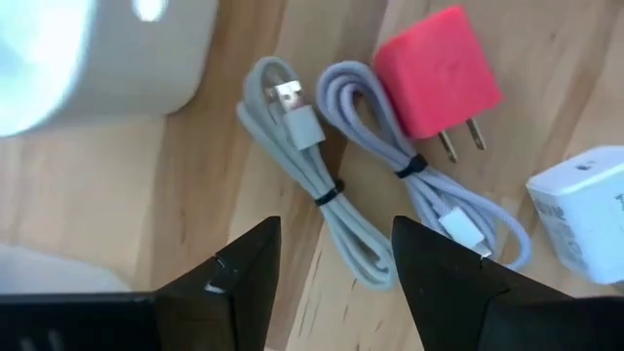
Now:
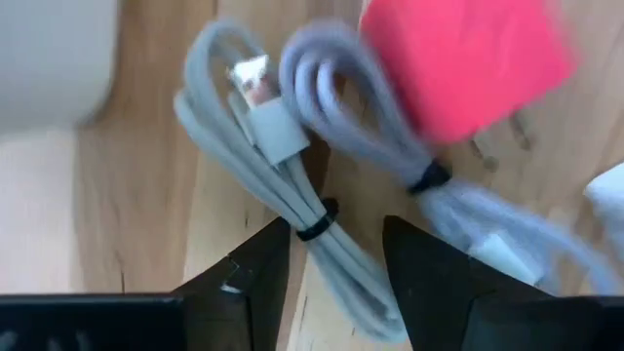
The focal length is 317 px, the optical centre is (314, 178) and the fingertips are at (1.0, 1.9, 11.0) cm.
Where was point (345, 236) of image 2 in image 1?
[349, 204]
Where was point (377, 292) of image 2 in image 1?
[372, 245]
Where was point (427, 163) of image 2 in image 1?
[412, 156]
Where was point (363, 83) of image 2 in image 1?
[372, 100]
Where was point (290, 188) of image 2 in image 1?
[310, 168]
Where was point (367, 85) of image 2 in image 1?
[375, 101]
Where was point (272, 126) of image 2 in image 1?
[300, 124]
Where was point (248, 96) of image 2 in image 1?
[285, 104]
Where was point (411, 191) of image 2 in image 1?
[399, 175]
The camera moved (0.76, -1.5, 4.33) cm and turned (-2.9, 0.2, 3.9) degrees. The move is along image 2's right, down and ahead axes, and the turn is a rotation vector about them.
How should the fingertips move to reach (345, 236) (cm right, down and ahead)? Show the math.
Match in image 1: (349, 204)
Lens distortion: small
Without the rotation = (349, 204) rotated by (2.9, -0.2, -3.9) degrees = (349, 186)
Parallax in y = 186 − 236 = -50 px
Pixels from centre = 186 − 178 = 8 px
Depth = (focal length × move down − pixels from centre × move ahead) / parallax = (317 × (-1.5) − 8 × 4.33) / (-50) = (-475.5 − 34.64) / (-50) = -510.14 / (-50) = 10.2 cm
Right of the camera = (x − centre x) × depth / focal length = (345 − 314) × 10.2 / 317 = 1.0 cm
Down from the camera = (y − centre y) × depth / focal length = (236 − 178) × 10.2 / 317 = 1.9 cm
From the fingertips = (right, down, depth) − fingertips = (1.0, 1.9, 10.2) − (1.0, 1.9, 11.0) = (0.0, 0.0, -0.8) cm
Between the fingers? yes
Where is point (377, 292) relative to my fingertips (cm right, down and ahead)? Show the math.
Match in image 1: (372, 245)
Lens distortion: small
Without the rotation = (372, 245) rotated by (2.9, -0.2, -3.9) degrees = (374, 224)
Parallax in y = 224 − 292 = -68 px
Pixels from centre = 224 − 178 = 46 px
Depth = (focal length × move down − pixels from centre × move ahead) / parallax = (317 × (-1.5) − 46 × 4.33) / (-68) = (-475.5 − 199.18) / (-68) = -674.68 / (-68) = 9.9 cm
Right of the camera = (x − centre x) × depth / focal length = (377 − 314) × 9.9 / 317 = 2.0 cm
Down from the camera = (y − centre y) × depth / focal length = (292 − 178) × 9.9 / 317 = 3.6 cm
From the fingertips = (right, down, depth) − fingertips = (2.0, 3.6, 9.9) − (1.0, 1.9, 11.0) = (1.0, 1.7, -1.1) cm
Between the fingers? maybe
